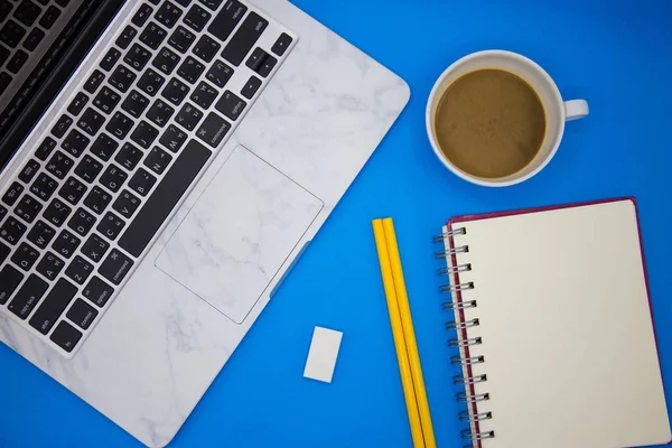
(1) Does the white eraser at (323, 354) stretch wider than 1 cm? Yes or no?
Solution: yes
(2) Width of the white ceramic mug at (537, 83) please. [centimeters] Just the number.
Solution: 10.9
(3) Next: overall length of the spacebar key at (165, 198). [centimeters] Just the number.
Solution: 9.2
(4) Before I go further, how long is the laptop trackpad at (239, 233) in centimeters? Just the number.
Solution: 10.5
